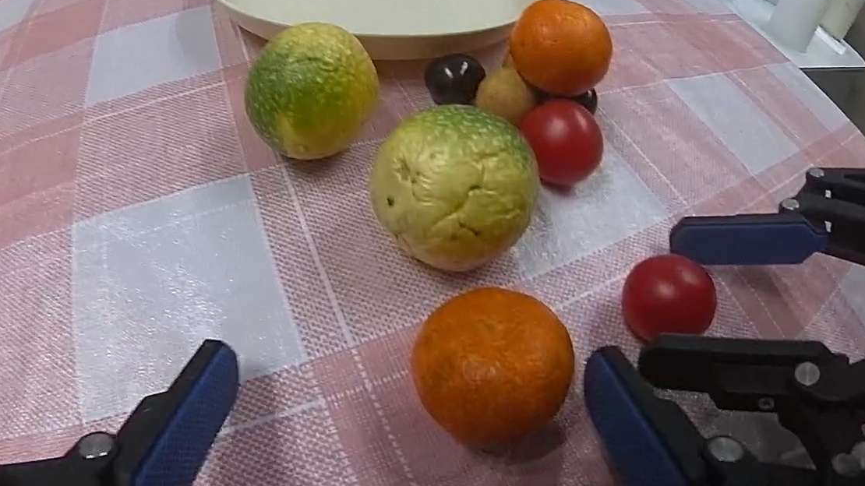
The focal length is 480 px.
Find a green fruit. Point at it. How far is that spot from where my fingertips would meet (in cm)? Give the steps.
Where the fingertips would meet: pixel (407, 339), depth ≈ 13.1 cm
Green fruit: pixel (311, 90), depth ≈ 14.4 cm
Ahead = object depth - fingertip depth = 14.4 - 13.1 = 1.3 cm
Right of the fingertips ≈ -3.0 cm
Down from the fingertips ≈ -7.3 cm
Straight-line distance = √(ahead² + right² + down²) = √(1.3² + (-3.0)² + (-7.3)²) = 8.0 cm
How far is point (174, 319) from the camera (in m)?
0.131
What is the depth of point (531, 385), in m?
0.096
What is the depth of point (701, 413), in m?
0.123
